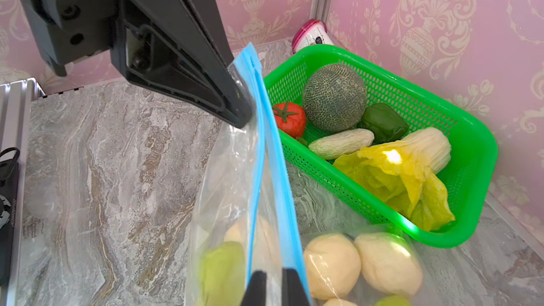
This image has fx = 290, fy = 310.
Question: Judging by the image, how wide do you think the melon is? Roughly is fine.
Answer: 0.11 meters or so.

Question: Where along the depth axis is the melon, counting from the camera? Roughly is fine.
Answer: It's roughly 0.49 meters from the lens.

